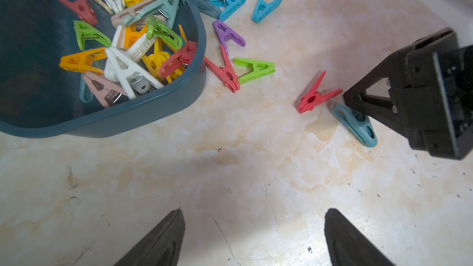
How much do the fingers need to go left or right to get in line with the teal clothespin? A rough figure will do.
11 cm to the right.
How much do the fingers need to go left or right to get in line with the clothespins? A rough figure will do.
11 cm to the left.
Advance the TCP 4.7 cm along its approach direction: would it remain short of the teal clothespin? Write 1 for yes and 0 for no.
1
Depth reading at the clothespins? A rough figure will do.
16 cm.
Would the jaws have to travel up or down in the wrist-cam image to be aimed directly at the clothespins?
Up.
